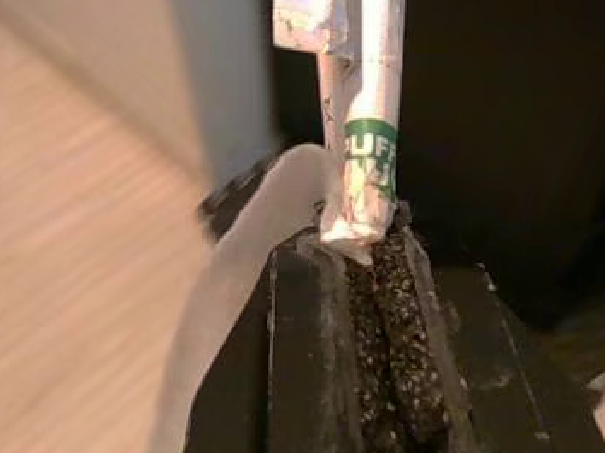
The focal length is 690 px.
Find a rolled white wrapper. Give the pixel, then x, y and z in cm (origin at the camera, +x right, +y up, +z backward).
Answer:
(352,0), at (0.7, 3.0, -9.1)

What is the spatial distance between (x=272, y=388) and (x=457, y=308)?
0.073ft

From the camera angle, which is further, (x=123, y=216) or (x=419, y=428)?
(x=123, y=216)

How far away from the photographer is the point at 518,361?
6.9 centimetres

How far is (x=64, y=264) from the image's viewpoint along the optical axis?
1012 mm

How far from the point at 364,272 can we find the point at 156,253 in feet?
3.107

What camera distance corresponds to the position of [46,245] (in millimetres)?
1036

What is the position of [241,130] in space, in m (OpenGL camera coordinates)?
(-0.089, 0.142, -1.014)

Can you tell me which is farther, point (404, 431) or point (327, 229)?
point (327, 229)

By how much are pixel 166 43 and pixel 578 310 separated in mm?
611

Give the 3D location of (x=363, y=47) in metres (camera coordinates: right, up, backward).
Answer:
(0.008, 0.024, -0.090)

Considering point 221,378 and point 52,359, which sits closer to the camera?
point 221,378

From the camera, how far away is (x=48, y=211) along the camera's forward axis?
1.070 meters

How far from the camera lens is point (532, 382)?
2.64 inches

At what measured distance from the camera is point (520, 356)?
0.070 metres

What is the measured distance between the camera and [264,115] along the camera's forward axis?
40.31 inches

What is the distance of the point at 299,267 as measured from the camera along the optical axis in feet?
0.259
